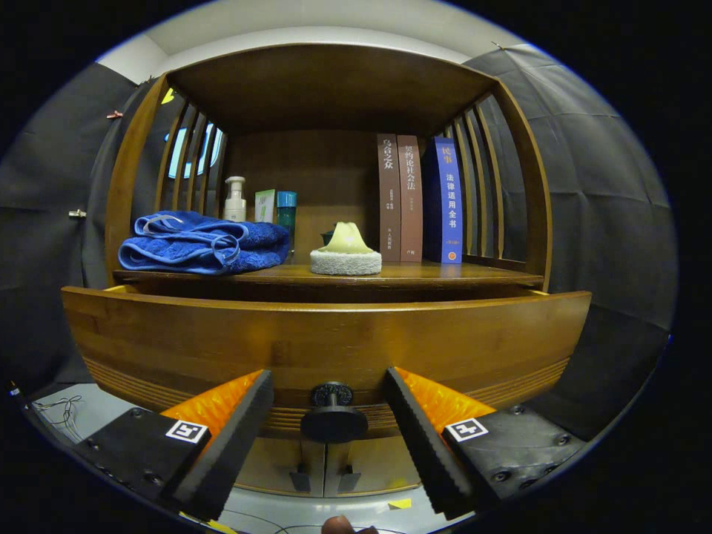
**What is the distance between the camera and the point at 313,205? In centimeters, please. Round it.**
53

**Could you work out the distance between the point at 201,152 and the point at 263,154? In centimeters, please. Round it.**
17

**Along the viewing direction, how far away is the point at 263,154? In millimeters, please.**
502

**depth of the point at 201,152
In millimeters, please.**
360

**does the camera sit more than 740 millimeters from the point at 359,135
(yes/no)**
no

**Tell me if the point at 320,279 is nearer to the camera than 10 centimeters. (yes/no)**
no

